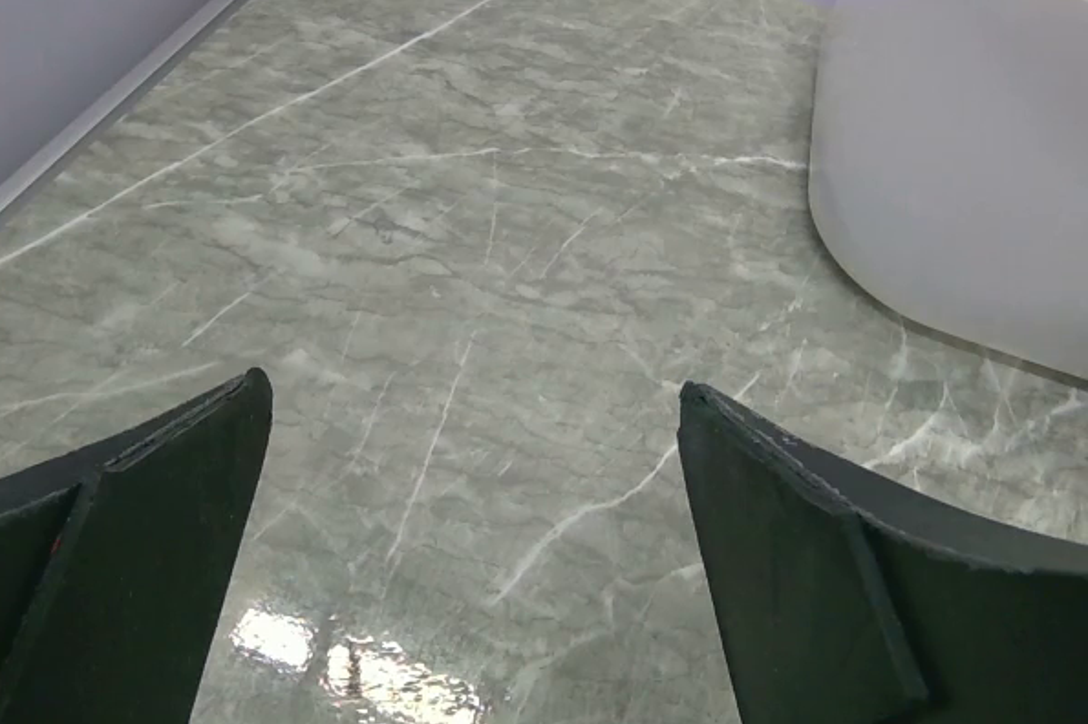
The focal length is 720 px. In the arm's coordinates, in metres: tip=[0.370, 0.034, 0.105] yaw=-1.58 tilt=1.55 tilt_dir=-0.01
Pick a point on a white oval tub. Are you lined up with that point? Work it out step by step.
White oval tub: pixel (948, 191)
Spot straight below the gripper: (444, 550)
Gap right in the image ~ 0.159 m
Gap up in the image ~ 0.102 m
Image right, in the arm's axes = (cos(yaw), sin(yaw)) = (cos(-1.58), sin(-1.58)) = (-0.009, -1.000)
Image up, in the arm's axes = (-sin(yaw), cos(yaw)) = (1.000, -0.009)
Move = gap right * image right + gap up * image up = 0.159 * (-0.009, -1.000) + 0.102 * (1.000, -0.009) = (0.101, -0.160) m
Goal = tip + move = (0.370, 0.034) + (0.101, -0.160) = (0.471, -0.126) m
Length of the move = sqrt(0.101**2 + (-0.160)**2) = 0.189 m
Lined up (within 0.02 m)? 0.189 >= 0.02, so no
